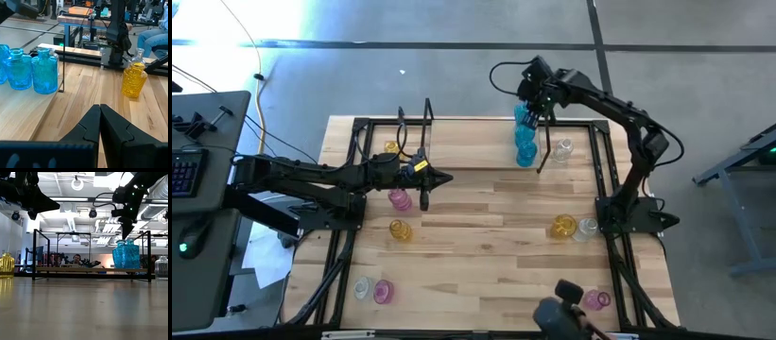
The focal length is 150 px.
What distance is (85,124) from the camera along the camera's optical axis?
0.237 ft

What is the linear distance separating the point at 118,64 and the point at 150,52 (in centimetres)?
137.9

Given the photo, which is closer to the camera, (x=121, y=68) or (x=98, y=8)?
(x=121, y=68)

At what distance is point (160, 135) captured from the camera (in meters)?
0.360

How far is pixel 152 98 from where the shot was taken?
19.05 inches

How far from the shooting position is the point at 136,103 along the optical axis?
0.457m

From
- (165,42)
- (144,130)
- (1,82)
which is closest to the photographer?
(144,130)

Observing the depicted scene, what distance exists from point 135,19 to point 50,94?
1.897m

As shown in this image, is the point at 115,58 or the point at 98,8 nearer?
the point at 115,58

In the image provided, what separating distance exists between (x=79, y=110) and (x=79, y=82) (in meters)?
0.141

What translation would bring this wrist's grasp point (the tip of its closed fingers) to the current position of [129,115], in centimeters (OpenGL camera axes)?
(11.3, -6.5, -30.4)

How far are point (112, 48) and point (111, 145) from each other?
1.904ft

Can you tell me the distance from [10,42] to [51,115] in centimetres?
323.5

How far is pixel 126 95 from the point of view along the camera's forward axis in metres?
0.486

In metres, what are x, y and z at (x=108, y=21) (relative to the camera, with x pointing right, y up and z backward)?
(0.264, 0.674, -1.618)

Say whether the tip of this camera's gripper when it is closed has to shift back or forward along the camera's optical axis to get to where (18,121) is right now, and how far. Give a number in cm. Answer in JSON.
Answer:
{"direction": "forward", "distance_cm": 19.9}

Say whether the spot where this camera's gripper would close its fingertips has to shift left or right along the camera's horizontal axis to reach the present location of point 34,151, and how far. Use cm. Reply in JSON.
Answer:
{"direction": "left", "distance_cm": 2.4}

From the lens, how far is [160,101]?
1.558 ft

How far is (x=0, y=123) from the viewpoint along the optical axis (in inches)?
11.93

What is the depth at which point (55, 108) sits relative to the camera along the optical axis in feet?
1.363

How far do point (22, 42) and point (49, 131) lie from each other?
3.236 metres

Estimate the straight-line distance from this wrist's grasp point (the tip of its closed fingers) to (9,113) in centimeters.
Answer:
28.0

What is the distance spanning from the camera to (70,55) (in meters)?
0.691

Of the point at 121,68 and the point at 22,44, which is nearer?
the point at 121,68

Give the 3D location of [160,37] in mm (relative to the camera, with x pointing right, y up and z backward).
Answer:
(882, 542, -1721)

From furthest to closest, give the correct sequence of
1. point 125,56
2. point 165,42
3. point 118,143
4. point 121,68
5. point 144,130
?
point 165,42
point 125,56
point 121,68
point 144,130
point 118,143

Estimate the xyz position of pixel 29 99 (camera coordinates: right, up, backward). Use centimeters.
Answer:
(-13.3, -3.7, -37.0)
